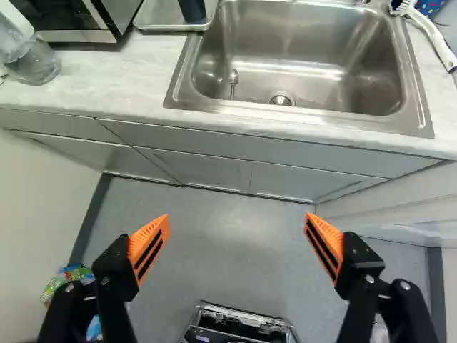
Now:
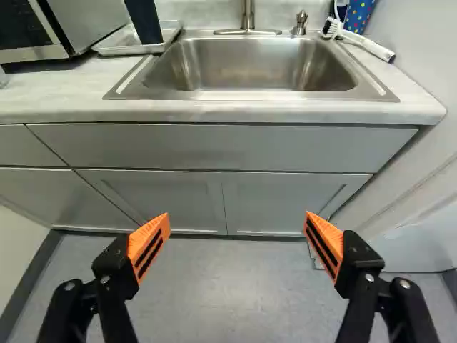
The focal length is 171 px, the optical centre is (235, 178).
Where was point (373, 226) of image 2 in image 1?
[372, 216]
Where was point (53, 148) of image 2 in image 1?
[117, 133]
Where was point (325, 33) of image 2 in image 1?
[393, 8]
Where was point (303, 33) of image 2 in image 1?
[368, 1]
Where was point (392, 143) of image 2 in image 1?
[413, 164]
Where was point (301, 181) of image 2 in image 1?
[322, 174]
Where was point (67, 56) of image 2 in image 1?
[115, 40]
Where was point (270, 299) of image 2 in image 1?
[275, 244]
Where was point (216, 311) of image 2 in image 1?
[233, 246]
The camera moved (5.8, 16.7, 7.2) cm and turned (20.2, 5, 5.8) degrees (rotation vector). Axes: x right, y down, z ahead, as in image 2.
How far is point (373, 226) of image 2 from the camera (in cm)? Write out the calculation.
Same point in image 1: (372, 216)
Lens distortion: small
With the camera's turn undone = (372, 216) rotated by (-20.2, -5, -5.8) degrees = (372, 267)
Disparity in y = 267 - 226 = 41 px
Pixels from centre = 267 - 178 = 89 px
Depth = (focal length * move down - pixels from centre * move ahead) / disparity = (171 * 16.7 - 89 * 7.2) / 41 = (2855.7 - 640.8) / 41 = 2214.9 / 41 = 54.0 cm
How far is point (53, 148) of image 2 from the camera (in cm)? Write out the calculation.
Same point in image 1: (117, 133)
Lens distortion: small
With the camera's turn undone = (117, 133) rotated by (-20.2, -5, -5.8) degrees = (95, 207)
Disparity in y = 207 - 148 = 59 px
Pixels from centre = 207 - 178 = 29 px
Depth = (focal length * move down - pixels from centre * move ahead) / disparity = (171 * 16.7 - 29 * 7.2) / 59 = (2855.7 - 208.8) / 59 = 2646.9 / 59 = 44.9 cm
